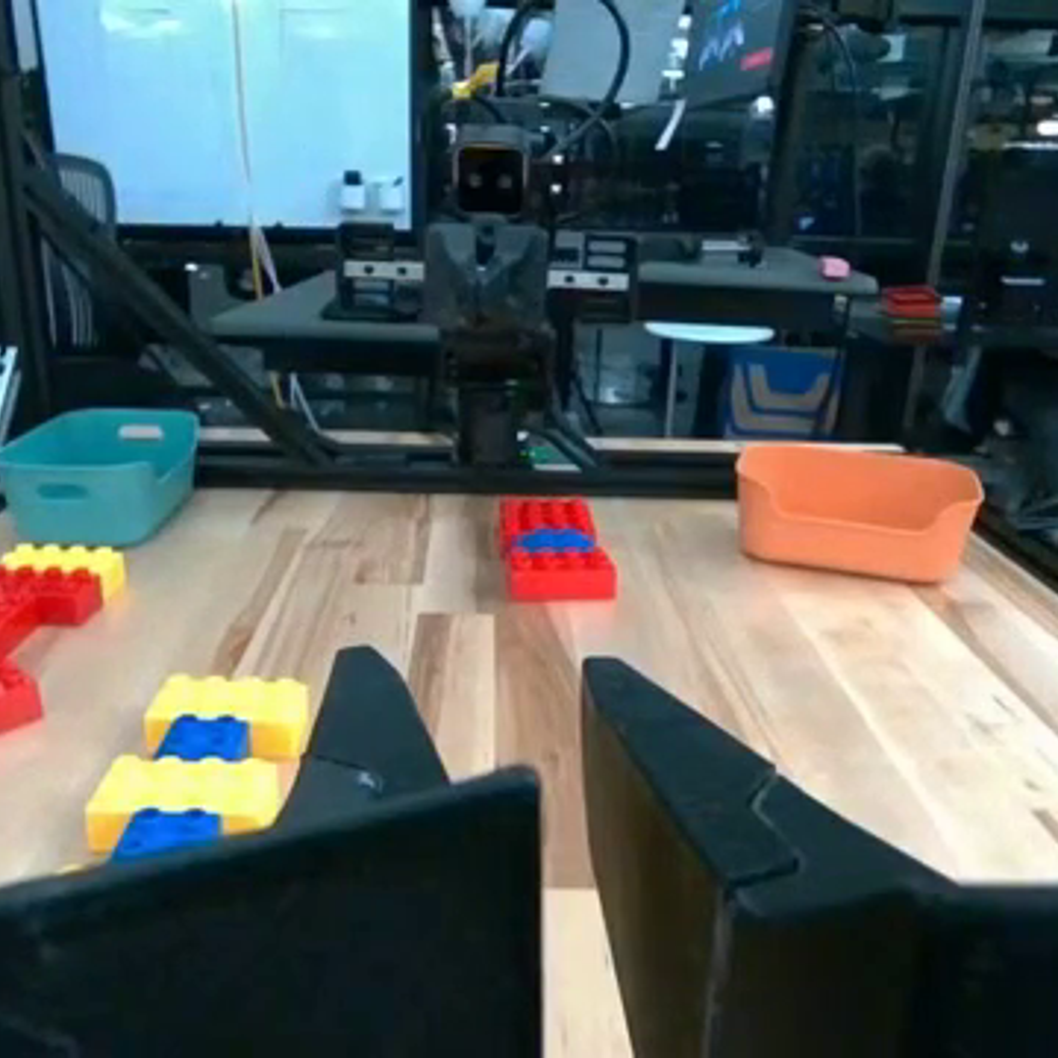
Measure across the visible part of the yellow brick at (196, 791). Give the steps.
Physical size ≈ 6.9 cm
Edges: (85, 810), (277, 779)
Apparent size = √((277 - 85)² + (810 - 779)²) = 194 px
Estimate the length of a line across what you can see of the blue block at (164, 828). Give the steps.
Physical size ≈ 3.3 cm
Edges: (117, 840), (214, 817)
Apparent size = √((214 - 117)² + (840 - 817)²) = 100 px
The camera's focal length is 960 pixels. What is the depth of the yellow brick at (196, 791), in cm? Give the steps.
Depth = focal length × physical size / apparent size = 960 × 6.9 / 194 = 34.1 cm
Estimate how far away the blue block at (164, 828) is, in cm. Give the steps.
Depth = focal length × physical size / apparent size = 960 × 3.3 / 100 = 31.7 cm
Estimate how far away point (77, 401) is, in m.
0.802
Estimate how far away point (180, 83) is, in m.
2.934
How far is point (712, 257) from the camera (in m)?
1.171
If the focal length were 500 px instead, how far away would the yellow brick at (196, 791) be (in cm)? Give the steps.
Depth = focal length × physical size / apparent size = 500 × 6.9 / 194 = 17.8 cm
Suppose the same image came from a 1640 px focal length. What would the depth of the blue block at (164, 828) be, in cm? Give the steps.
Depth = focal length × physical size / apparent size = 1640 × 3.3 / 100 = 54.1 cm
